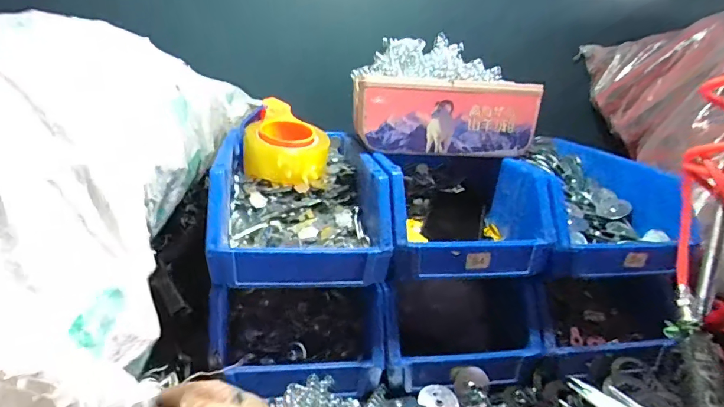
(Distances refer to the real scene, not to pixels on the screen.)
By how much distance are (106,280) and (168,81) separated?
38.1 centimetres

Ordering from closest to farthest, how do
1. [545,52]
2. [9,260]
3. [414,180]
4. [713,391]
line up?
[9,260]
[713,391]
[414,180]
[545,52]

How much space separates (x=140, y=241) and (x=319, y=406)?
0.833 feet

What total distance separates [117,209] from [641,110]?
0.944m

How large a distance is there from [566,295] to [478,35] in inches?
27.72

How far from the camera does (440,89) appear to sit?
605 mm

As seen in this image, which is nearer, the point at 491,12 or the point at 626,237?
the point at 626,237

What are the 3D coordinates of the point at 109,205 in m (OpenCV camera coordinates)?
(-0.239, 0.002, 0.427)

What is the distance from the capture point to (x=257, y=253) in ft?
1.564

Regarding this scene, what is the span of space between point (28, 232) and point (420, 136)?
45.0cm

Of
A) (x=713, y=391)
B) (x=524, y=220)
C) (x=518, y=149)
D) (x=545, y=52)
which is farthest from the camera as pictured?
(x=545, y=52)

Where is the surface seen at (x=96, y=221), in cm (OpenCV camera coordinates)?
(-24.2, 1.6, 41.1)

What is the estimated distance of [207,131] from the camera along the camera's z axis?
0.770 m

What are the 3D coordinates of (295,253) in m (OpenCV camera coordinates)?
(-0.072, 0.054, 0.488)

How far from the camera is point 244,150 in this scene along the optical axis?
63.5 cm

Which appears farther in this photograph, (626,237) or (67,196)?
(626,237)

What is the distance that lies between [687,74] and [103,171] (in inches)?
36.99

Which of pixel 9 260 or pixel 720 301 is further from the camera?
pixel 720 301

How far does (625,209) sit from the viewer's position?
2.165ft

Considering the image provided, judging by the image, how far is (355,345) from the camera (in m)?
0.590

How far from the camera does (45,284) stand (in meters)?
0.365

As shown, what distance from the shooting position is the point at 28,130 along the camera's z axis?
0.410 meters

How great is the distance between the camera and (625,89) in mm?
952
